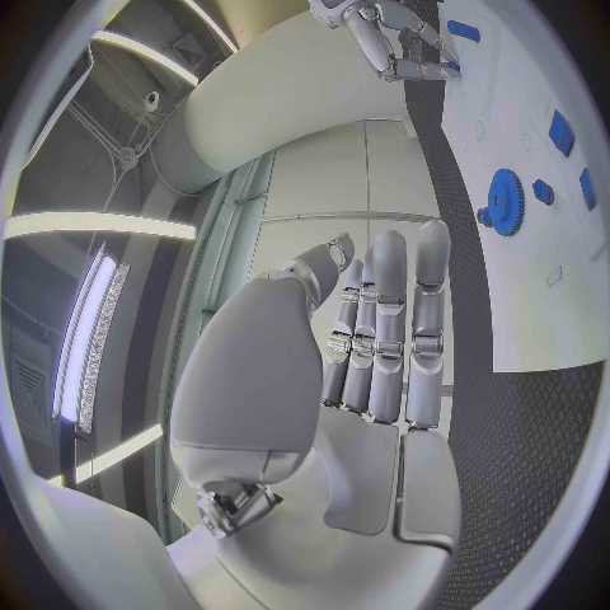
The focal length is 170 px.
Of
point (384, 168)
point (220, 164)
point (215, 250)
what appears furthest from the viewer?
point (215, 250)

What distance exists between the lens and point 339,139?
3.709 feet

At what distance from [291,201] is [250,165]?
4.969 feet

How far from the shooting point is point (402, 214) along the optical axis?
0.878 m

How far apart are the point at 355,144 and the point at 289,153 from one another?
589 mm

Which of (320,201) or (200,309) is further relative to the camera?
(200,309)

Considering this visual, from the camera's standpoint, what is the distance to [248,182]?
203.3cm

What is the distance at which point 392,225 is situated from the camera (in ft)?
2.920

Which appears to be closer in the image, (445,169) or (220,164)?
(445,169)

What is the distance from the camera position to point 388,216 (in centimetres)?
91.1

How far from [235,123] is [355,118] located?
0.855 meters

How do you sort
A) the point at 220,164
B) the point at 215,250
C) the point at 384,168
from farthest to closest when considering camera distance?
the point at 215,250 > the point at 220,164 > the point at 384,168

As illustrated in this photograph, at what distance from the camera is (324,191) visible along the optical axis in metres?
1.098

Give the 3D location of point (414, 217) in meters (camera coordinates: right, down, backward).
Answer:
(0.627, -0.415, -0.849)

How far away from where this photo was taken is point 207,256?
1.593 m

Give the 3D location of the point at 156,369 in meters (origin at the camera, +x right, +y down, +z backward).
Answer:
(-1.376, 0.461, -1.177)

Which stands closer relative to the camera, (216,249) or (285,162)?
(285,162)

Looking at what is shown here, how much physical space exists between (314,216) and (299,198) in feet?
0.651

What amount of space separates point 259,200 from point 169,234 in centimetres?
106.5

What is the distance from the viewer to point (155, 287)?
125.4 centimetres

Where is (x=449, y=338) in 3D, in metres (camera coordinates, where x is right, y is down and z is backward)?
(0.692, 0.128, -0.673)

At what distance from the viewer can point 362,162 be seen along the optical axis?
1025 mm

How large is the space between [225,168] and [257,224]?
565 mm
